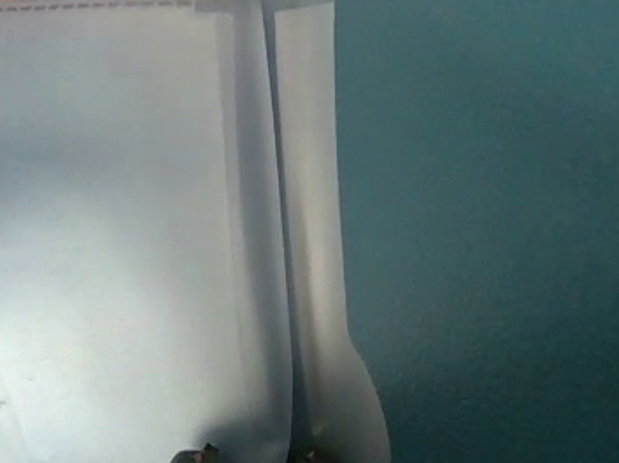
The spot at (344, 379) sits 82mm from the camera.
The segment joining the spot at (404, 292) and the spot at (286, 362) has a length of 19mm.
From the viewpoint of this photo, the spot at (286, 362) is 84mm away.
